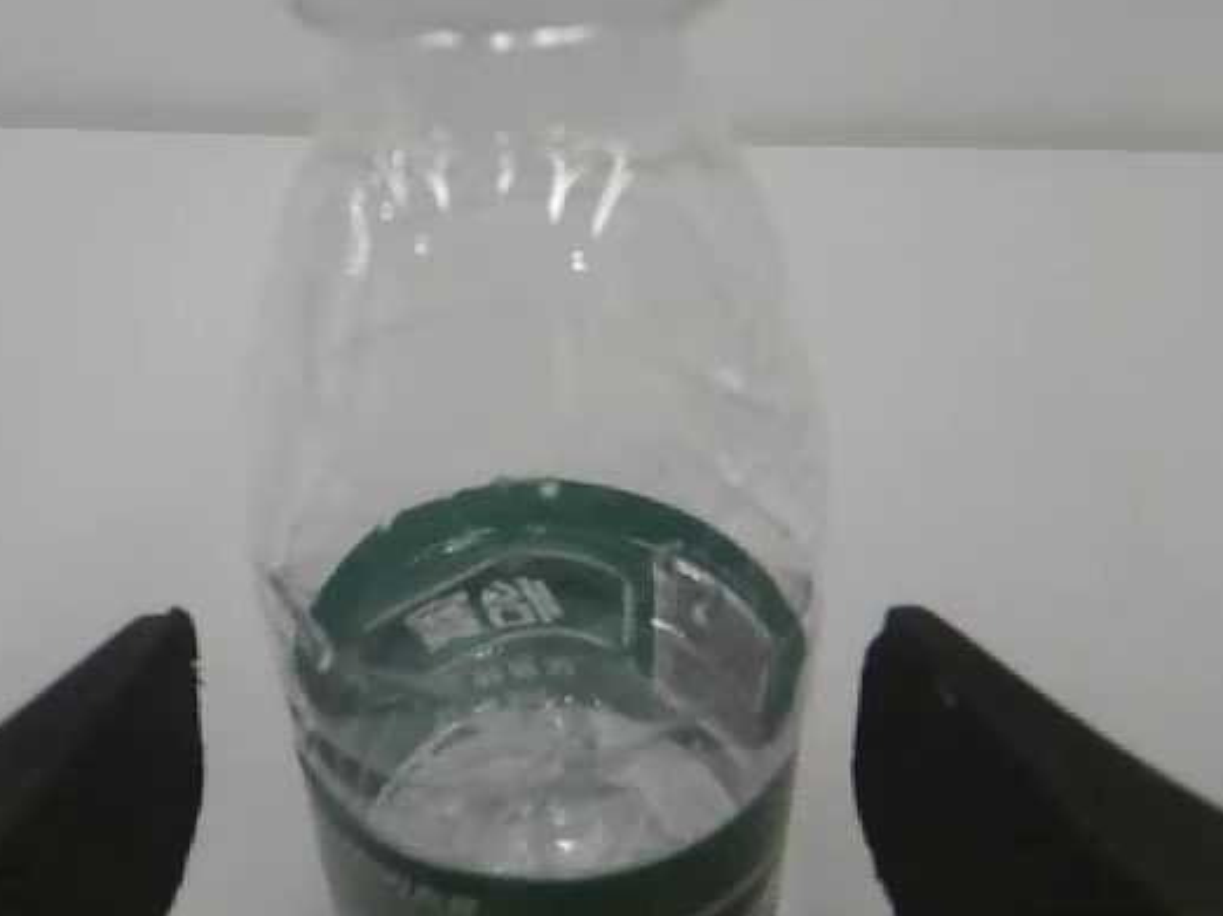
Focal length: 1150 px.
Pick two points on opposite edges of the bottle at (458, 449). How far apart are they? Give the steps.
Physical span ≈ 13.9 cm
Opposite edges: (261, 449), (821, 449)
Apparent span = 821 - 261 = 560 px
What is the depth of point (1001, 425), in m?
0.279
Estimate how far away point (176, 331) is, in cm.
33.8
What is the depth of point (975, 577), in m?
0.240
